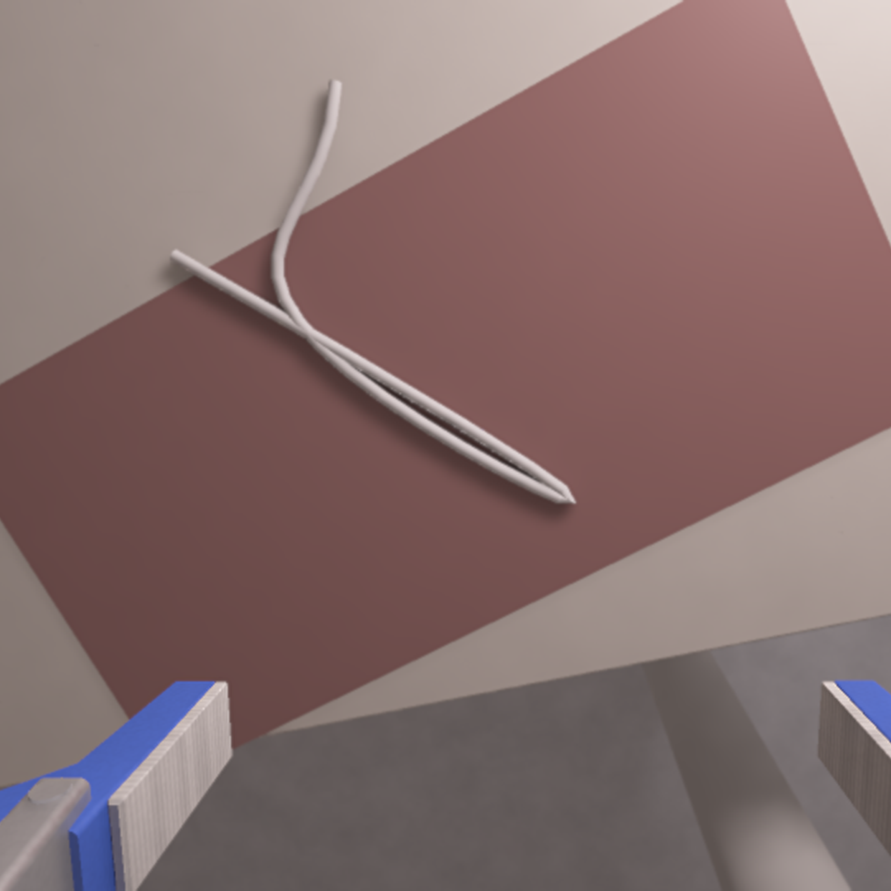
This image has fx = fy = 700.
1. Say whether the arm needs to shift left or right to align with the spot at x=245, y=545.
Left.
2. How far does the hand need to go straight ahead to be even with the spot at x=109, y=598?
27.2 centimeters ahead.
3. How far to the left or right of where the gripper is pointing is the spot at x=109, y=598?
Probably 23.9 centimeters to the left.
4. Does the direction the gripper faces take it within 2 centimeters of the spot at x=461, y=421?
no
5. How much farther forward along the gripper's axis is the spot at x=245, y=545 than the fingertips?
Still 27.1 centimeters.
